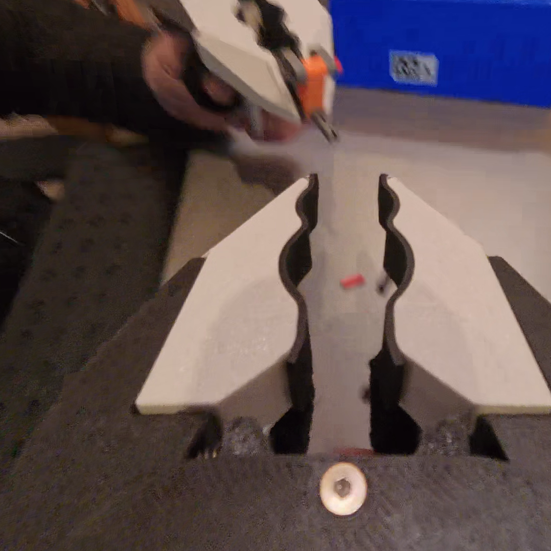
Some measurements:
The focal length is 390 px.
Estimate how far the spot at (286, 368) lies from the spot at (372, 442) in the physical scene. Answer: Around 19.0 cm
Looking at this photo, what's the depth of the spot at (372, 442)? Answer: Around 23.7 cm
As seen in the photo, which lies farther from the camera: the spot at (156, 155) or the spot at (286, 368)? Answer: The spot at (156, 155)
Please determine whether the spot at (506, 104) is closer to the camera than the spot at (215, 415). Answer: No
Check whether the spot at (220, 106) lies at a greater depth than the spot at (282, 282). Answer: Yes
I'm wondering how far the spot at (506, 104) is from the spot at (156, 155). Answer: Around 31.7 cm
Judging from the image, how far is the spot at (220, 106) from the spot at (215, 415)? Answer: Around 18.6 cm
